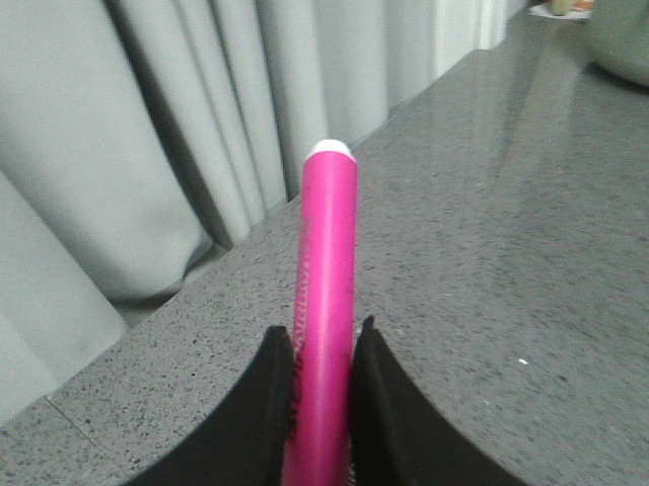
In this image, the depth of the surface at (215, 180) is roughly 39.4 centimetres.
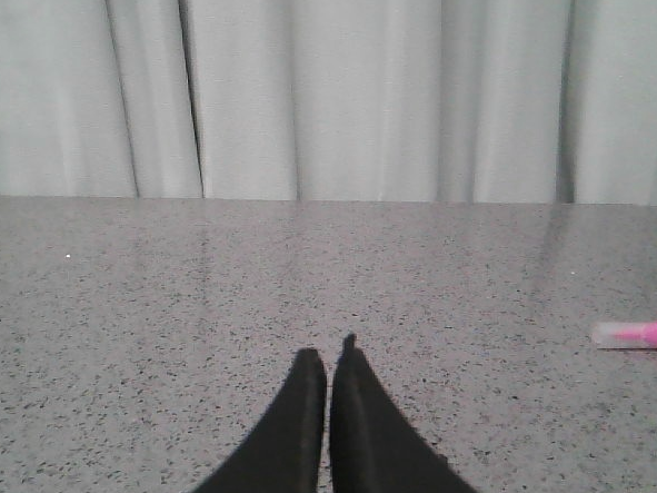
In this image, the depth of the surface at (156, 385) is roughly 28.8 centimetres.
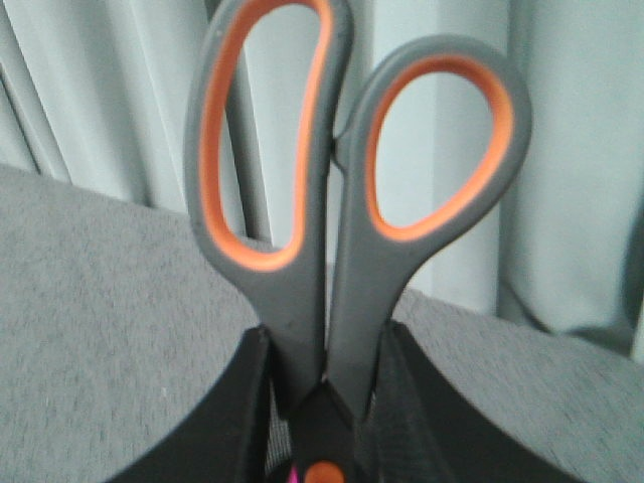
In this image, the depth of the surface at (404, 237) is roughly 12.5 centimetres.
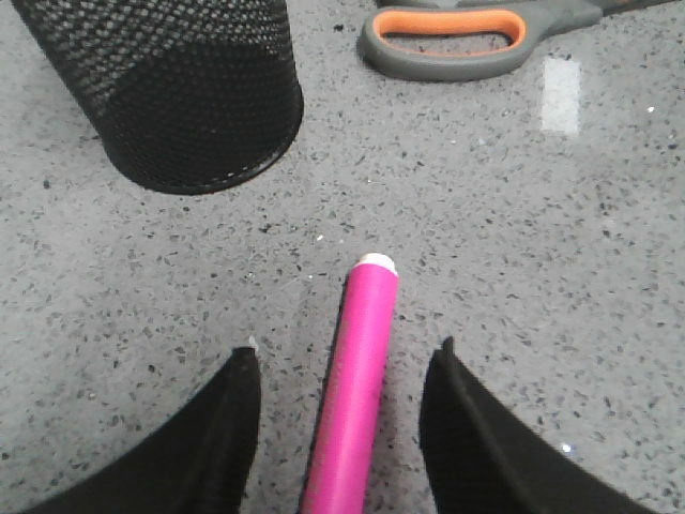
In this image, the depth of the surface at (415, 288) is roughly 17.7 centimetres.
